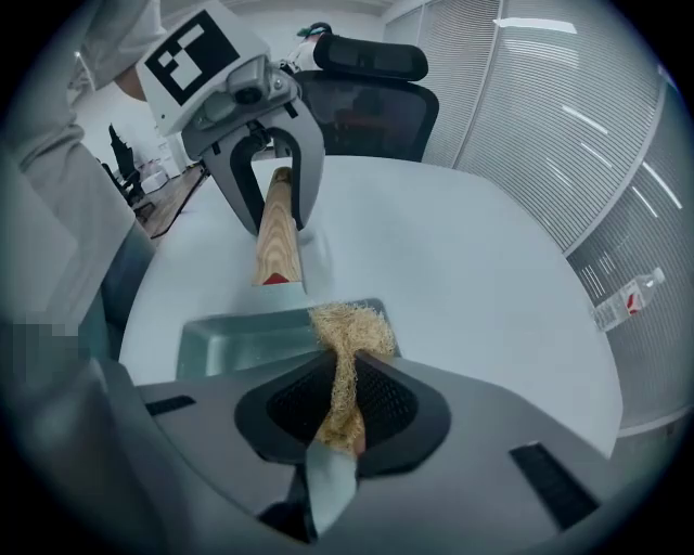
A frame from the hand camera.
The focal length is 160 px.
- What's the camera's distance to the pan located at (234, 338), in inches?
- 4.9 inches
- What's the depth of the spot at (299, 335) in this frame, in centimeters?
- 13.3 centimeters
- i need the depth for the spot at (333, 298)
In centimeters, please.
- 16.0 centimeters
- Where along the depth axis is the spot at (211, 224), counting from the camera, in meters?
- 0.206 meters
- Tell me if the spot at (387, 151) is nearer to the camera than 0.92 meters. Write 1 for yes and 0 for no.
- 1
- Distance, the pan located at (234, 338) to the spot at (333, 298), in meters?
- 0.099 meters
